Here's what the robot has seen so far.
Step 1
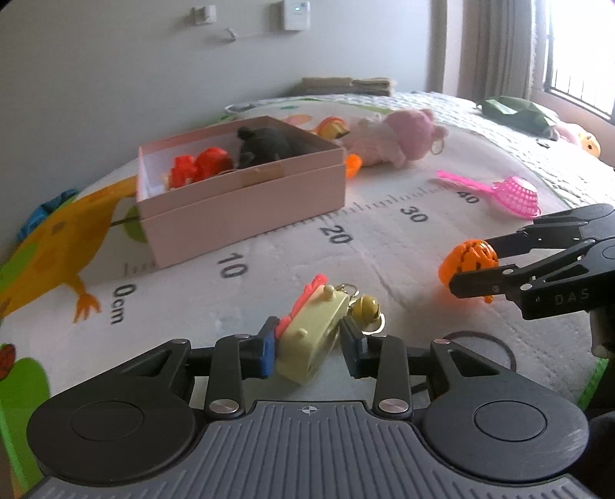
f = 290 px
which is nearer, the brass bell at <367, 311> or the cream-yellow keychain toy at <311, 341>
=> The cream-yellow keychain toy.
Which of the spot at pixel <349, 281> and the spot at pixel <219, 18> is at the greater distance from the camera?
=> The spot at pixel <219, 18>.
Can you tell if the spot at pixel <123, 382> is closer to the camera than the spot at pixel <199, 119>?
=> Yes.
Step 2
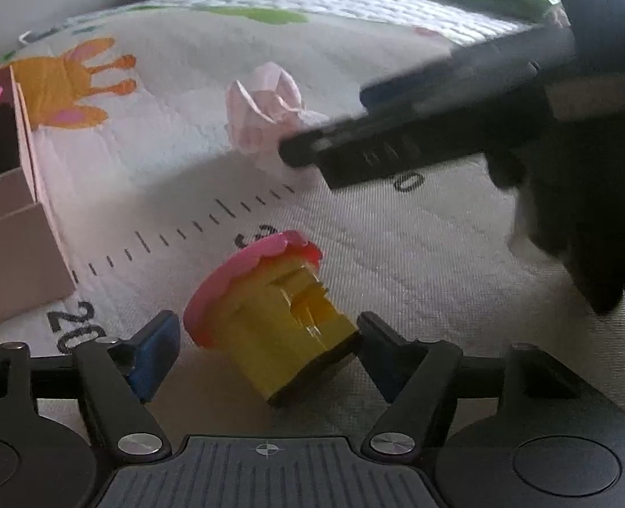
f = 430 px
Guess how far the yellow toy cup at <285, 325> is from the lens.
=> ~12.0 cm.
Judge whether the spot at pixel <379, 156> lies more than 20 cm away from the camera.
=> No.
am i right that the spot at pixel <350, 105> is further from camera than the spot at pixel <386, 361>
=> Yes.
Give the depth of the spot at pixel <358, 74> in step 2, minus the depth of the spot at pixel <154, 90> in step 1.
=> -47.9 cm.
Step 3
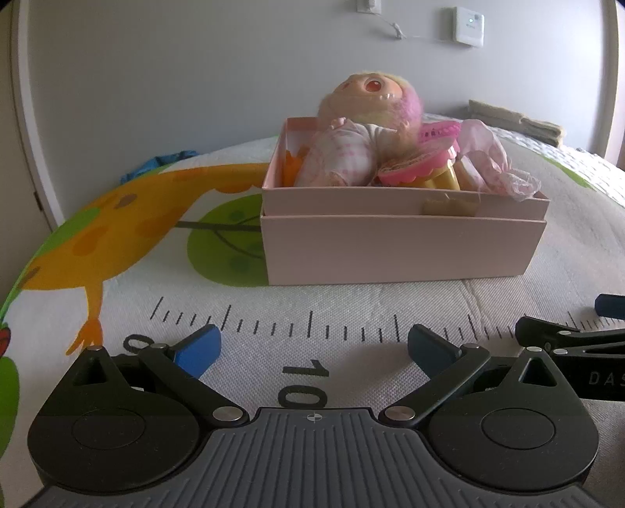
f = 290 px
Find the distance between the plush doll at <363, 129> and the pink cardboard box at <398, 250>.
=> ~8.2 cm.
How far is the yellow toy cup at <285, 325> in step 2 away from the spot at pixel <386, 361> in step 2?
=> ~3.0 cm.
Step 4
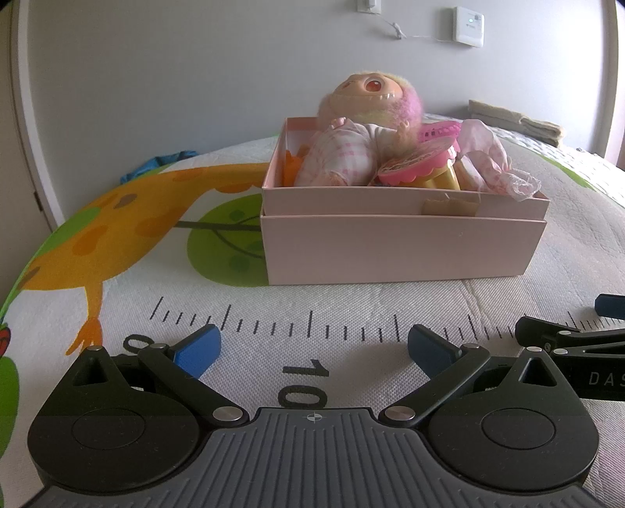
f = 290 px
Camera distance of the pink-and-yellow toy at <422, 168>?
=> ~15.0 cm.
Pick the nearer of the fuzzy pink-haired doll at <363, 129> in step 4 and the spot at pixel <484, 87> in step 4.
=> The fuzzy pink-haired doll at <363, 129> in step 4.
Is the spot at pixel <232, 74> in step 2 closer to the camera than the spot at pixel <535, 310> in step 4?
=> No.
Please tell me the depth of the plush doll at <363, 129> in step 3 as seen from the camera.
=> ~17.7 cm.
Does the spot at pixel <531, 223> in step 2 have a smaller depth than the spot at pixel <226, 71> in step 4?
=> Yes.
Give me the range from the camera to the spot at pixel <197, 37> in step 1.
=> ~82.9 cm.
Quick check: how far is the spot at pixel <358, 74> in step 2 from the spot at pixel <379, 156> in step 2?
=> ~28.2 cm.
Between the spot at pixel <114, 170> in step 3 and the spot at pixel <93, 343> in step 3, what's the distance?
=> ~120.2 cm.
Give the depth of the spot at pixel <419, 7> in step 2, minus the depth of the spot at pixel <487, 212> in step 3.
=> 70.4 cm.
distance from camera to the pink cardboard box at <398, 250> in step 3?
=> ~17.0 cm.
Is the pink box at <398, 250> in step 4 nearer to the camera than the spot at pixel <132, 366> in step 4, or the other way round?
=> The spot at pixel <132, 366> in step 4.
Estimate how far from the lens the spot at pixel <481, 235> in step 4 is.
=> ~15.8 cm.
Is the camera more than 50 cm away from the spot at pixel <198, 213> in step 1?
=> No.
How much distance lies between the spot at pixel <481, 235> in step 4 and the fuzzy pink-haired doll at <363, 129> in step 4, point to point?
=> ~9.8 cm.
